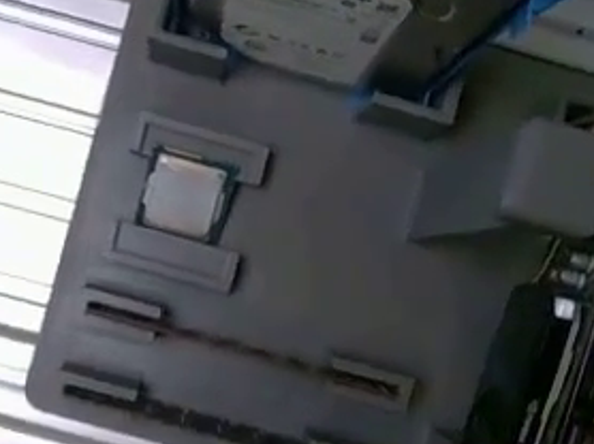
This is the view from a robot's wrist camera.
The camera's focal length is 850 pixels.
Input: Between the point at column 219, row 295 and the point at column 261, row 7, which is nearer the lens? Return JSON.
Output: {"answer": "point at column 261, row 7"}
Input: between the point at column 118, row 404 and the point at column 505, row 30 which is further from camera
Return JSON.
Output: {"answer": "point at column 118, row 404"}
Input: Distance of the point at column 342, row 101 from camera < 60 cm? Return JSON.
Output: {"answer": true}
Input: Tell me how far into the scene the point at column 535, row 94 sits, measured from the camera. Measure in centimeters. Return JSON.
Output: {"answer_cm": 39.3}
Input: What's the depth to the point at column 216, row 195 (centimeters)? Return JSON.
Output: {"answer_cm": 36.0}
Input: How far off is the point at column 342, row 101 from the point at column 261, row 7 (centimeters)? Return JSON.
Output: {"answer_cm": 8.4}
